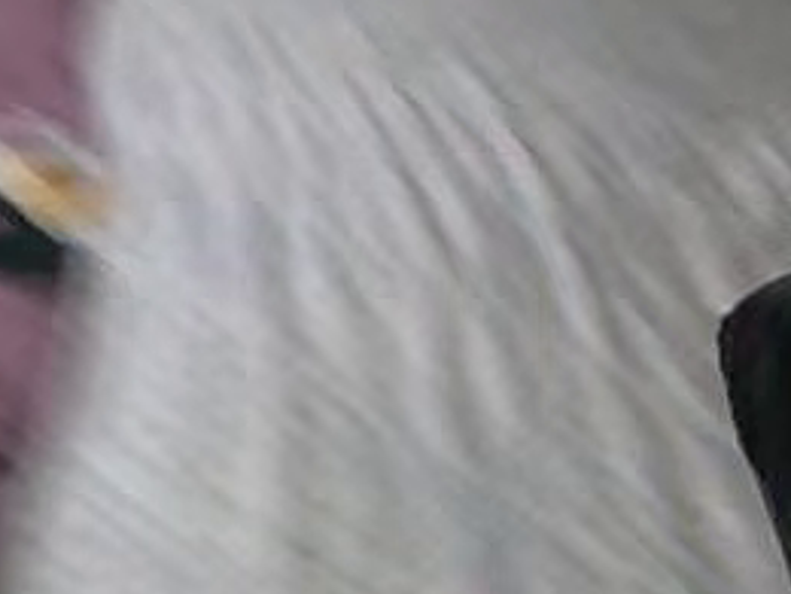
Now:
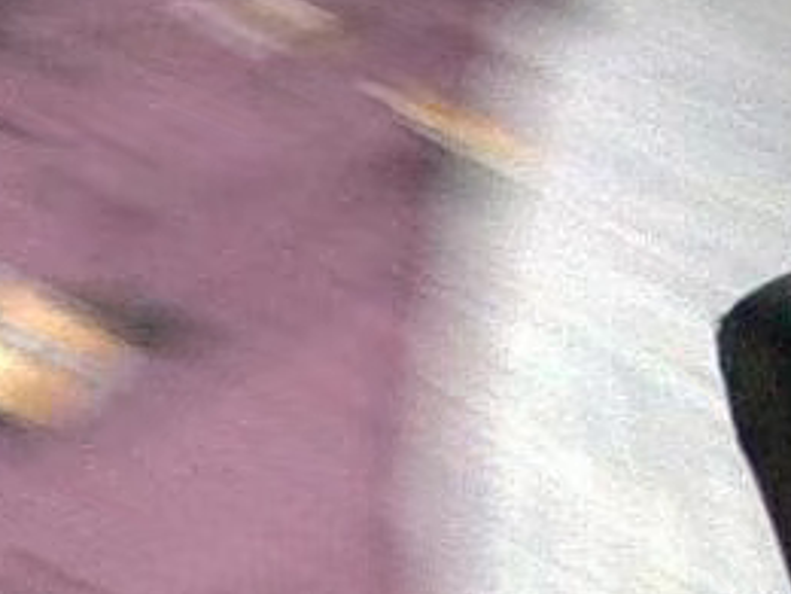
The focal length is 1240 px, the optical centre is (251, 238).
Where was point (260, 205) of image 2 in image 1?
out of view
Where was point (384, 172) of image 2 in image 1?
out of view
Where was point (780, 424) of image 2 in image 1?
on the gripper
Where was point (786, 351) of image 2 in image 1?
on the gripper
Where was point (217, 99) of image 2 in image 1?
out of view
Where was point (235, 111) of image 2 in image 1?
out of view
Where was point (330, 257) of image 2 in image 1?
out of view
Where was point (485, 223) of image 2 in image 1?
out of view
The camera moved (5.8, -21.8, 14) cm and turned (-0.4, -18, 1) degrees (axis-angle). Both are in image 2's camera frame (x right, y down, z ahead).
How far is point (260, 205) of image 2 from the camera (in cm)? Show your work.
Match in image 1: out of view, so can't triangulate
Depth ~ 71.9 cm
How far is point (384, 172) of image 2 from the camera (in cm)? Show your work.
Match in image 1: out of view, so can't triangulate
Depth ~ 76.1 cm
